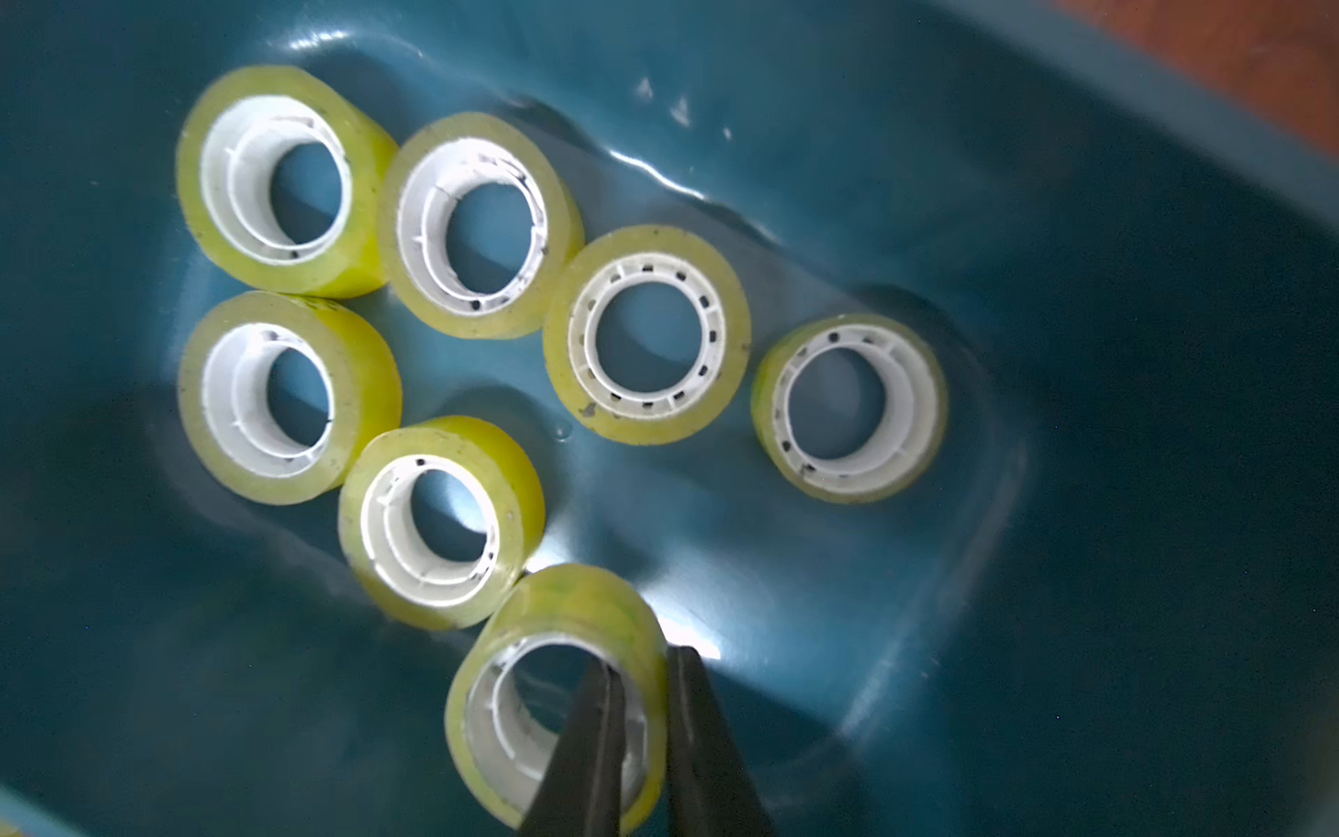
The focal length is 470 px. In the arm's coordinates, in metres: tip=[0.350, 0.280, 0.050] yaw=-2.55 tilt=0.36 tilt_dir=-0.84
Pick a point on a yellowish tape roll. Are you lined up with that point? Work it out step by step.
Yellowish tape roll: at (467, 152)
Going straight down, the gripper lands at: (657, 682)
Error right in the picture ≈ -0.045 m
Error up in the picture ≈ 0.104 m
Picture right, in the arm's axes = (cos(yaw), sin(yaw)) = (cos(-2.55), sin(-2.55)) = (-0.830, -0.558)
Picture up, in the arm's axes = (-sin(yaw), cos(yaw)) = (0.558, -0.830)
Move = error right × picture right + error up × picture up = -0.045 × (-0.830, -0.558) + 0.104 × (0.558, -0.830) = (0.095, -0.061) m
Goal = tip + move = (0.350, 0.280) + (0.095, -0.061) = (0.445, 0.219) m
Length of the move = √(0.095² + (-0.061)²) = 0.113 m
Lined up (within 0.02 m)? 0.113 ≥ 0.02, so no
